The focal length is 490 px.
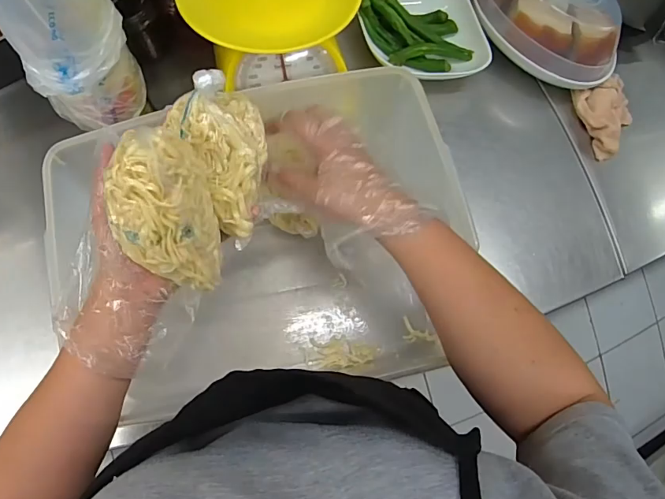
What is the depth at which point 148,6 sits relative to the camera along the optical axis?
1.568 feet

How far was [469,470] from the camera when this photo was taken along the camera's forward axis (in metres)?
0.20

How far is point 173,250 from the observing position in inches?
11.42

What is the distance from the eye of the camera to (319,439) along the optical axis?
23.4 centimetres

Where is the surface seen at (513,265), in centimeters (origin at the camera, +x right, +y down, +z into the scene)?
(19.7, 1.2, 49.4)

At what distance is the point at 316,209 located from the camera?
36.8 centimetres

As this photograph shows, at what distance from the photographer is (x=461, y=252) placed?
33.9cm

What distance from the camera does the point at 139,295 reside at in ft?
1.06

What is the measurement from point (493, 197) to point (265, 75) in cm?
27.4

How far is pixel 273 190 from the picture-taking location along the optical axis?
37.3 cm

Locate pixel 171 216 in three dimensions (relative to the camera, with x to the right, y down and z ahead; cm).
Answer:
(-9.4, -2.0, 27.5)

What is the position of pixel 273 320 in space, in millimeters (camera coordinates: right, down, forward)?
(-56, 68, 457)

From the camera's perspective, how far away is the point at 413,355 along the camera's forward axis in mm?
462
